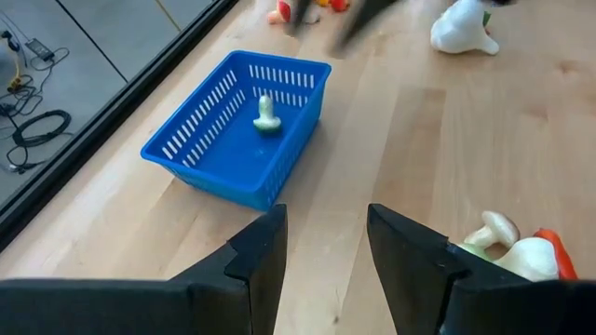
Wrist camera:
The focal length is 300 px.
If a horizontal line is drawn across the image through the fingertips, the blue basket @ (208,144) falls above it.
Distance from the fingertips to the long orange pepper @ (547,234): 7.7 in.
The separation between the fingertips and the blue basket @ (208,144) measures 8.8 in.
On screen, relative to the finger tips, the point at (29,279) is lower.
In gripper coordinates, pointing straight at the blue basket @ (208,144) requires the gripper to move down.
